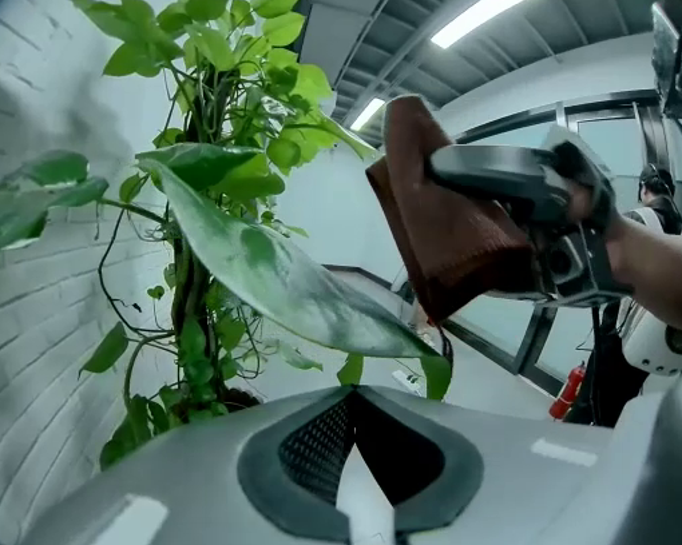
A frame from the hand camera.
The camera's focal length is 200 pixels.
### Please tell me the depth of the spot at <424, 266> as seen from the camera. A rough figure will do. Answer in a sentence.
The scene depth at the spot at <424, 266> is 0.11 m.

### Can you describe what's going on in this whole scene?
A tall, leafy green plant stands beside a pale wall in an indoor room with ceiling lights and glass-panelled doors. A dark gripper reaches in from the right near a big leaf, with a pale, smooth robot-like body in the foreground. At the right edge, a person in dark clothing stands with their back turned, near a red fire extinguisher.

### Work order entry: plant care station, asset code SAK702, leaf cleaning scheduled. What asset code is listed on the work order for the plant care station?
SAK702

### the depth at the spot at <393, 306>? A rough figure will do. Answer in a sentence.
The picture puts the spot at <393, 306> at a depth of 2.81 m.

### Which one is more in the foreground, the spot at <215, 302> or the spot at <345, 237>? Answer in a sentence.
Depth-wise, of the spot at <215, 302> and the spot at <345, 237>, the nearer is the spot at <215, 302>.

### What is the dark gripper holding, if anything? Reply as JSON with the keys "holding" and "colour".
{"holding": "cloth", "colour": "brown"}

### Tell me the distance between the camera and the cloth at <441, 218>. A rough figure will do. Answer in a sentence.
The cloth at <441, 218> has a depth from the camera of 0.11 m.

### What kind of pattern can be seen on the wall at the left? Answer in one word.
Brick

